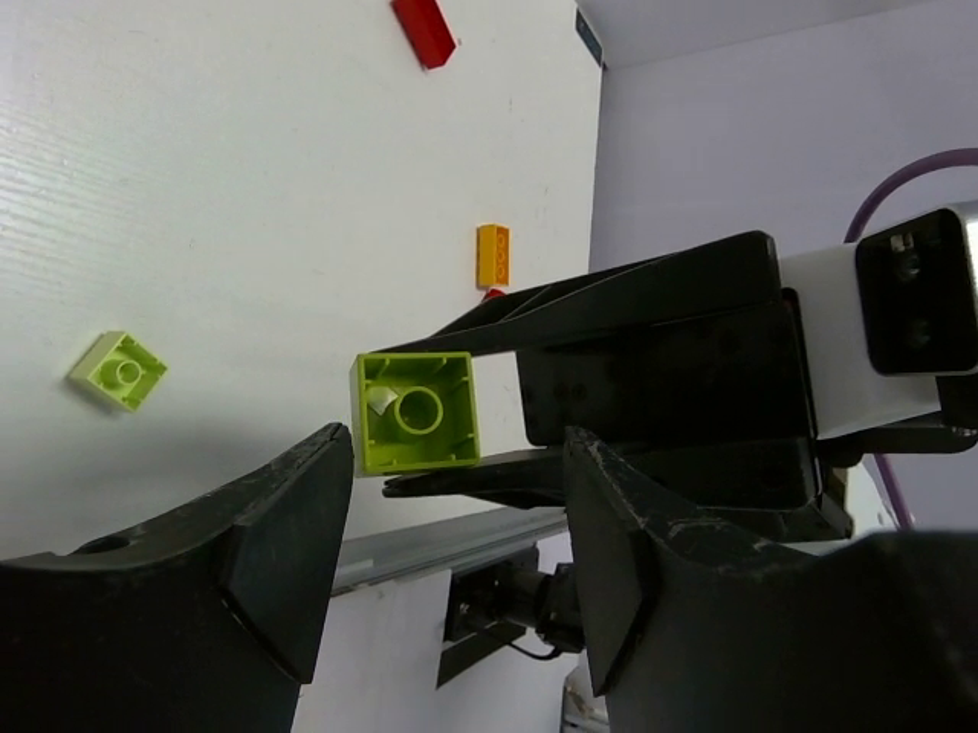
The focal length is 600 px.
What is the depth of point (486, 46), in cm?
63.9
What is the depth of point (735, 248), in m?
0.174
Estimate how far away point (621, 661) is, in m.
0.087
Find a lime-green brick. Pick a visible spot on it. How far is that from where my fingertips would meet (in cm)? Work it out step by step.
Where the fingertips would meet: at (456, 440), depth ≈ 14.9 cm
Lime-green brick: at (119, 370), depth ≈ 31.7 cm
Forward = object depth - fingertip depth = 31.7 - 14.9 = 16.8 cm
Right of the fingertips ≈ -18.5 cm
Down from the fingertips ≈ -1.8 cm
Total distance = √(forward² + right² + down²) = √(16.8² + (-18.5)² + (-1.8)²) = 25.1 cm
